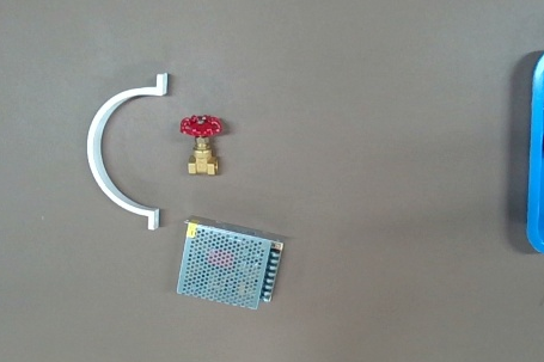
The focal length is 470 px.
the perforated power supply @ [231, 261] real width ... 12.5 cm
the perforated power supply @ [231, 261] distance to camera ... 60.7 cm
